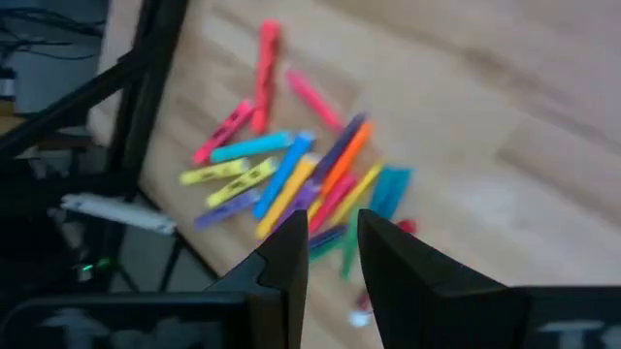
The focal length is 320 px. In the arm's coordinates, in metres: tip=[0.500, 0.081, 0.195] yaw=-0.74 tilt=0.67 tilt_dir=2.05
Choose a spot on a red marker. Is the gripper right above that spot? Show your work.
Red marker: pixel (270, 27)
Going straight down, the gripper lands at: (460, 168)
Gap right in the image: about -0.194 m
Gap up in the image: about 0.140 m
Image right, in the arm's axes = (cos(yaw), sin(yaw)) = (cos(-0.74), sin(-0.74)) = (0.738, -0.674)
Image up, in the arm's axes = (-sin(yaw), cos(yaw)) = (0.674, 0.738)
Move = gap right * image right + gap up * image up = -0.194 * (0.738, -0.674) + 0.140 * (0.674, 0.738) = (-0.049, 0.234) m
Target = tip + move = (0.500, 0.081) + (-0.049, 0.234) = (0.451, 0.315) m
Length of the move = sqrt((-0.049)^2 + 0.234^2) = 0.239 m
Lined up (within 0.02 m)? 0.239 >= 0.02, so no
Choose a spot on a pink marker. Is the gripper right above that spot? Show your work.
Pink marker: pixel (307, 92)
Going straight down, the gripper lands at: (460, 168)
Gap right in the image: about -0.150 m
Gap up in the image: about 0.069 m
Image right, in the arm's axes = (cos(yaw), sin(yaw)) = (cos(-0.74), sin(-0.74)) = (0.738, -0.674)
Image up, in the arm's axes = (-sin(yaw), cos(yaw)) = (0.674, 0.738)
Move = gap right * image right + gap up * image up = -0.150 * (0.738, -0.674) + 0.069 * (0.674, 0.738) = (-0.064, 0.152) m
Target = tip + move = (0.500, 0.081) + (-0.064, 0.152) = (0.436, 0.233) m
Length of the move = sqrt((-0.064)^2 + 0.152^2) = 0.165 m
Lined up (within 0.02 m)? 0.165 >= 0.02, so no
